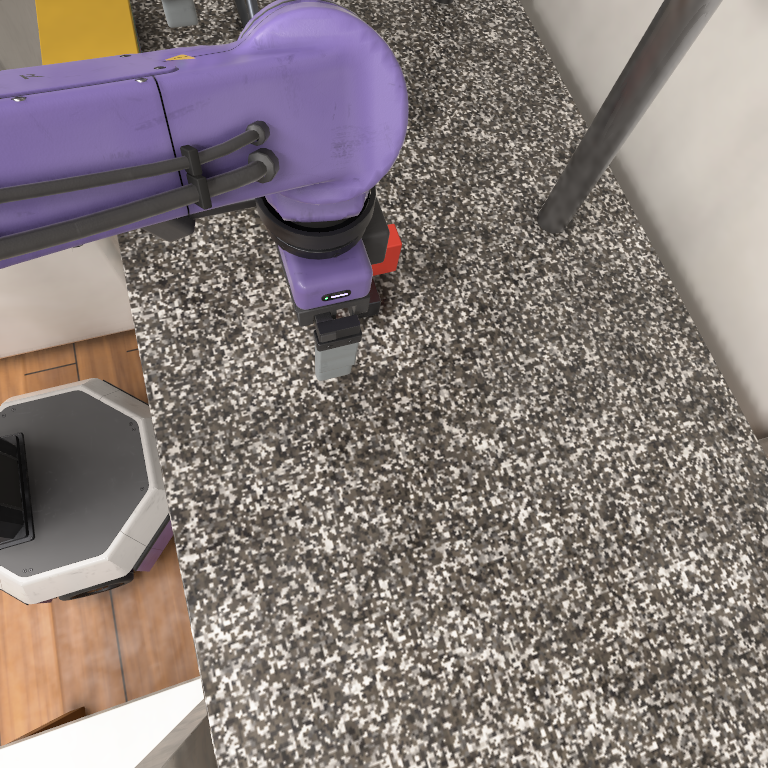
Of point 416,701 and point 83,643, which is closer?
point 416,701

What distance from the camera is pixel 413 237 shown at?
0.725 meters

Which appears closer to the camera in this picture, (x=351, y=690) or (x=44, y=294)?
(x=351, y=690)

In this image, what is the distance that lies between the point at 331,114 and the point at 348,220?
8.2 cm

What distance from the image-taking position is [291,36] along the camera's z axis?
213 mm

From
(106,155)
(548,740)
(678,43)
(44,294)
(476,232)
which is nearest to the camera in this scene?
(106,155)

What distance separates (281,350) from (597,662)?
489 millimetres

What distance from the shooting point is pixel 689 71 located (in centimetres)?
88.8

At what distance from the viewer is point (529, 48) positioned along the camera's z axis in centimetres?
87.5

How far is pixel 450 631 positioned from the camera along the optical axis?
22.12 inches

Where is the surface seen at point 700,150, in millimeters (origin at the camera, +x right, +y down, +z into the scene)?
(532, -393, 906)

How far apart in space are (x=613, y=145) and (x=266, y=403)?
0.487m

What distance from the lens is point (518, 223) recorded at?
2.466 feet

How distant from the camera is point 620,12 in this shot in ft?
3.261

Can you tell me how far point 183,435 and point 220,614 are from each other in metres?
0.193

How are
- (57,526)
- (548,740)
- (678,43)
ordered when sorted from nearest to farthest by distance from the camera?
(678,43) → (548,740) → (57,526)

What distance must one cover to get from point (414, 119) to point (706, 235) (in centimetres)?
55.1

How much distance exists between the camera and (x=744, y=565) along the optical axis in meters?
0.620

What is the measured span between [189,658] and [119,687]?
16.8 centimetres

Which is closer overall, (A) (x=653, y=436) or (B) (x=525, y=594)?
(B) (x=525, y=594)

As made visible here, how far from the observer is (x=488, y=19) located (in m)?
0.888

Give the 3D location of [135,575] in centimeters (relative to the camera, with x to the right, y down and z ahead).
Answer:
(-64.1, 49.4, 138.9)

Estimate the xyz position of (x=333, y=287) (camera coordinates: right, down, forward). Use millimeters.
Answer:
(-30, -58, 325)
